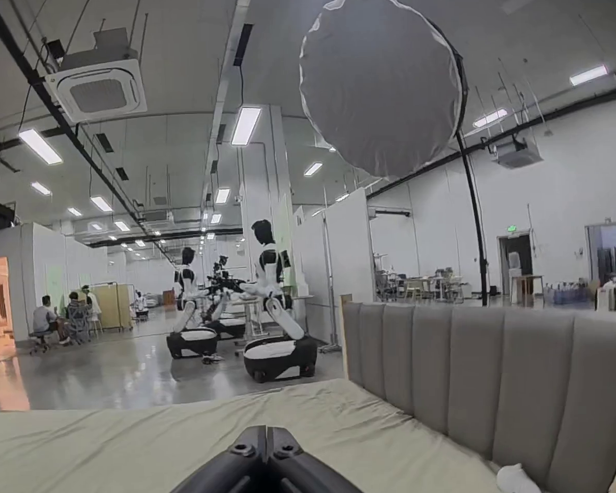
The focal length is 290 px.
- What's the depth to point 253,348? Use a full sentence.
- From where the picture was taken, point 253,348 is about 2.68 m away.
- distance camera point 12,231
Use a full sentence.
- Point 12,231 lies at roughly 4.90 m from the camera.
- Is point 504,273 nearer to the camera than point 26,165, or the other way round? Use a full sentence.
- Looking at point 26,165 and point 504,273, what sits nearer the lens is point 26,165.
